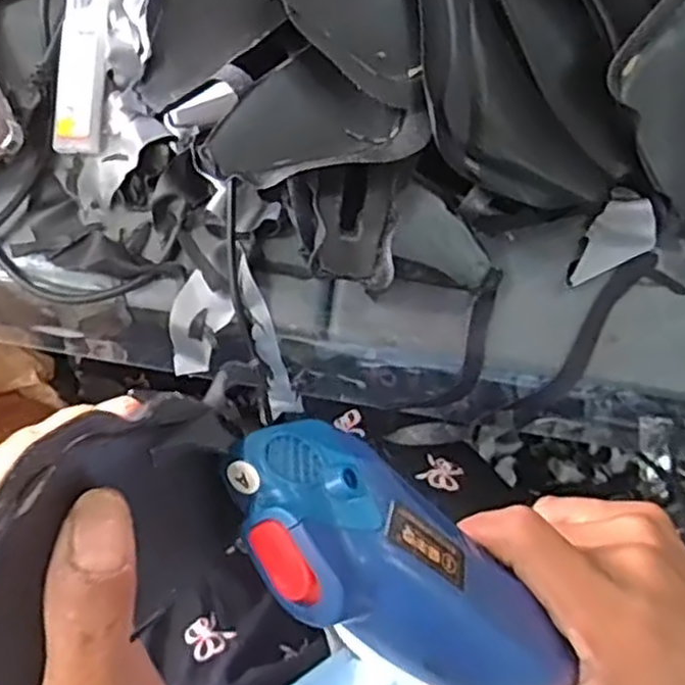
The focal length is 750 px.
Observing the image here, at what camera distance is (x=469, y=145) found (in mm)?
362

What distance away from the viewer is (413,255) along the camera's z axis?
38.2cm

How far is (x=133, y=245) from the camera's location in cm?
41.4

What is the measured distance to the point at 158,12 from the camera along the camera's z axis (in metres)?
0.344

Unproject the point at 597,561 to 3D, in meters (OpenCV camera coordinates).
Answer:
(0.081, 0.068, 0.257)

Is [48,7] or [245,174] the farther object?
[48,7]

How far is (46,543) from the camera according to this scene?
175mm

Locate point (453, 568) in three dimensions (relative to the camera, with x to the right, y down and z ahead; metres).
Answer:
(0.031, 0.063, 0.228)

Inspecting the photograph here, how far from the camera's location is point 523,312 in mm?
425

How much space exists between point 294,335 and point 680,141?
0.750 feet

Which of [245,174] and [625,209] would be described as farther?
[625,209]

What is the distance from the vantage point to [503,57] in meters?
0.380

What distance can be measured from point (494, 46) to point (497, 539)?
251mm

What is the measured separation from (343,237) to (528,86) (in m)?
0.133

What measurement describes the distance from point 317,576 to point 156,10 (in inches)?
10.86

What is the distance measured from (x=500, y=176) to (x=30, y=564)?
278 mm

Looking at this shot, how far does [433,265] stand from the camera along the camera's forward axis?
0.387m

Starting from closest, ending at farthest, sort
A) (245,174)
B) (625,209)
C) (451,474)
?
1. (245,174)
2. (625,209)
3. (451,474)

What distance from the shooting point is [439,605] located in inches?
8.84

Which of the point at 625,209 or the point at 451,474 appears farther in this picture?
the point at 451,474

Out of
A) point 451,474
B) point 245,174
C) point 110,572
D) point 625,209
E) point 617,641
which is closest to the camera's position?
point 110,572

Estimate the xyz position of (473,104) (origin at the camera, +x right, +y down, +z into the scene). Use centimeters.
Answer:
(6.4, -11.9, 36.3)

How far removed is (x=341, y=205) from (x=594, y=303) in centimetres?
16.3
